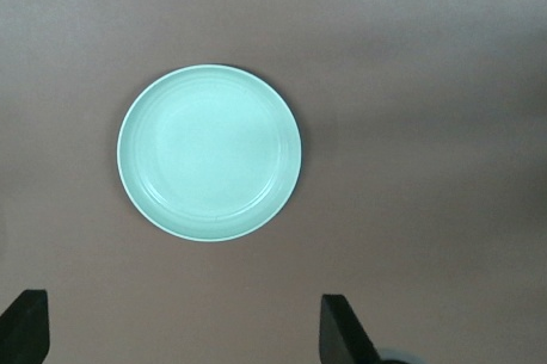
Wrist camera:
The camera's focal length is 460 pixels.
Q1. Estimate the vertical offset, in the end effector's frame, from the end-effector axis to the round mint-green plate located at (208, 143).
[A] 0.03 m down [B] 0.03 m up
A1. [B]

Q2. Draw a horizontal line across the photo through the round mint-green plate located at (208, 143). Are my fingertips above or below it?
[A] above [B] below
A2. [B]

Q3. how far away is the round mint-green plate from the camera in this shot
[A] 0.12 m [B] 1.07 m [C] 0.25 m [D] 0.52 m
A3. [D]

